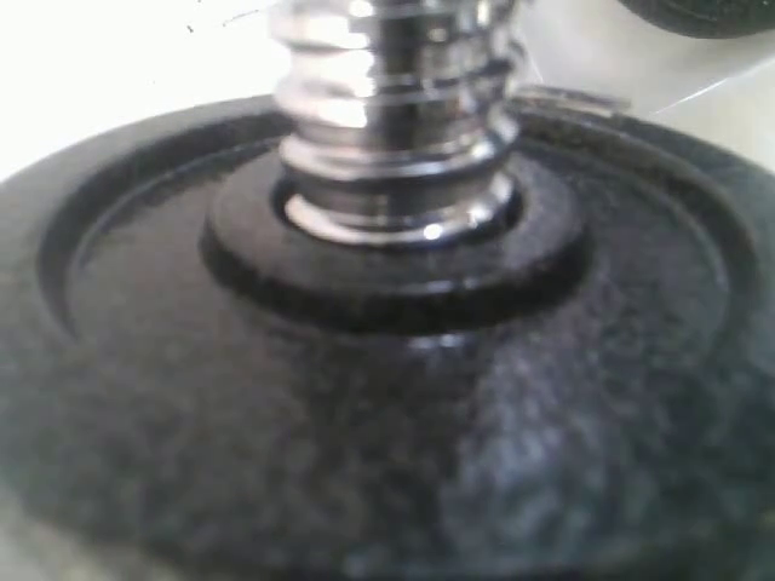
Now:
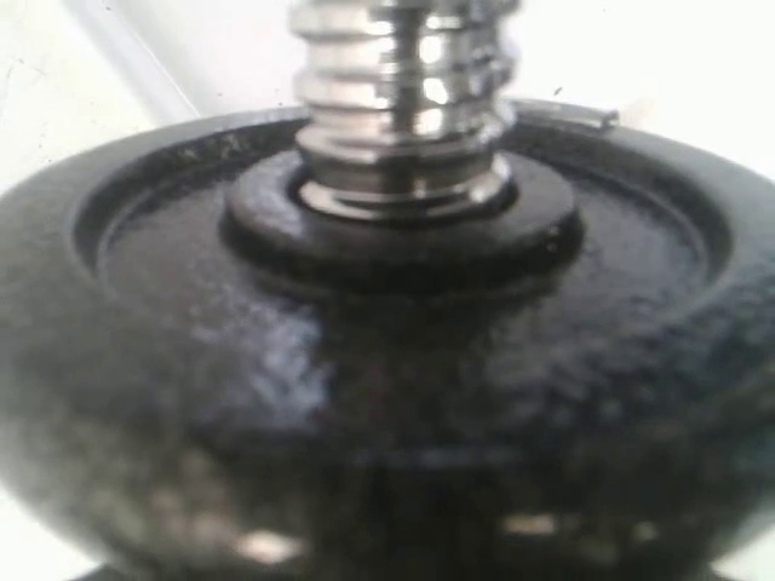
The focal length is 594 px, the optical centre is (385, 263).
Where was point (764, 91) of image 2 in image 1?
out of view
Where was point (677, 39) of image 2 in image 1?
out of view
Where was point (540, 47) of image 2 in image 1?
out of view
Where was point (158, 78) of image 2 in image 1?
out of view
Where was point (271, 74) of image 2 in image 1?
out of view
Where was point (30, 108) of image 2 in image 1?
out of view
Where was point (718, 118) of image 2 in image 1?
out of view
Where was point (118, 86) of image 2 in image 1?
out of view
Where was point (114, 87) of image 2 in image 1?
out of view
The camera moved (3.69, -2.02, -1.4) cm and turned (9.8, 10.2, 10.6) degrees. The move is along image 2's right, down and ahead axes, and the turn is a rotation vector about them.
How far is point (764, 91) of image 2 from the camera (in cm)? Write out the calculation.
Match in image 1: out of view, so can't triangulate
Depth by eye ≈ 26.6 cm
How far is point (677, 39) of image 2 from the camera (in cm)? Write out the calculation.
Match in image 1: out of view, so can't triangulate
Depth by eye ≈ 26.0 cm
